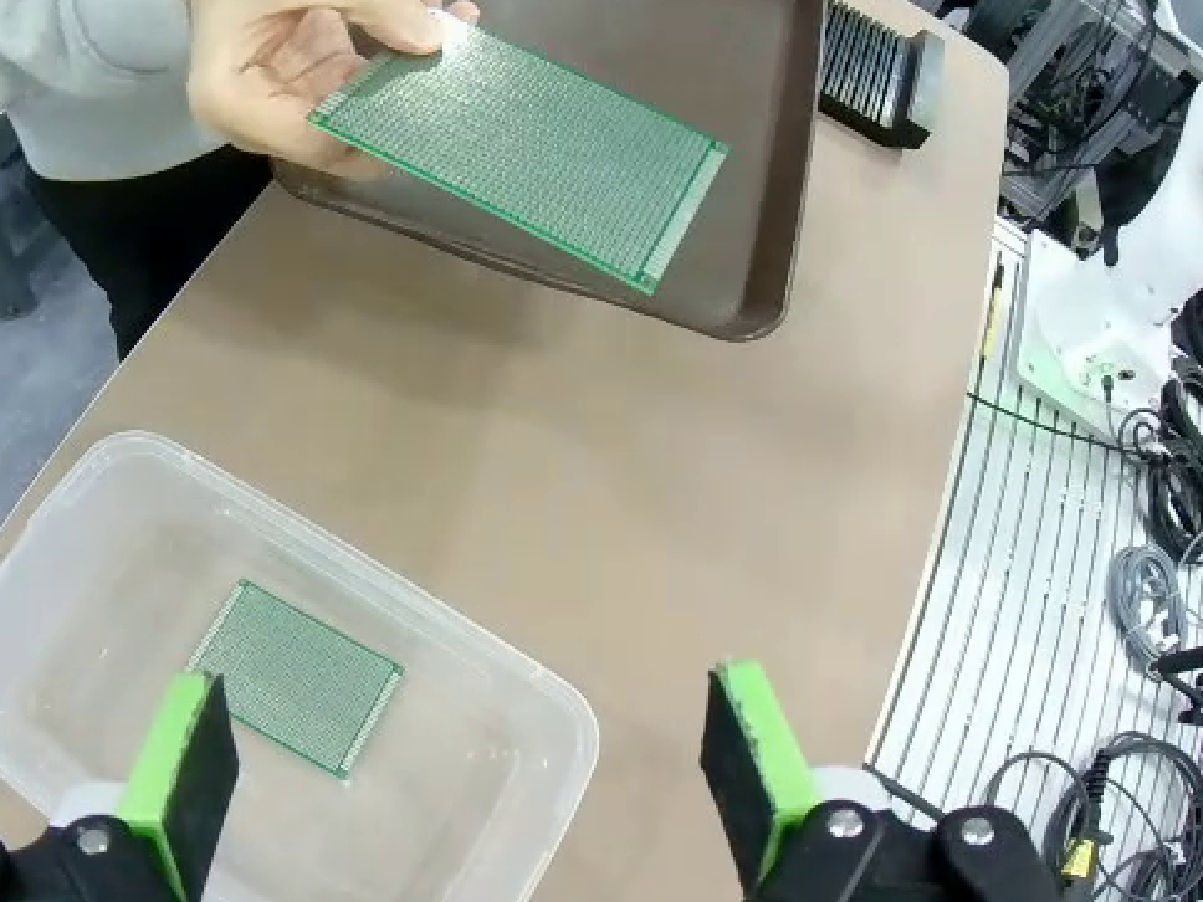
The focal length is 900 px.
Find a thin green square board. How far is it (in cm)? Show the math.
Pixel: (309, 687)
Endpoints: (210, 632), (375, 725)
Size in pixels = √((375 − 210)² + (725 − 632)²) = 189 px
Physical size ≈ 11.7 cm
Depth = focal length × physical size / size in pixels = 900 × 11.7 / 189 = 55.7 cm
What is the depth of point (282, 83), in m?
0.35
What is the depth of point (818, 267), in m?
0.73
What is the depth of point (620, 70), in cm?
54.7
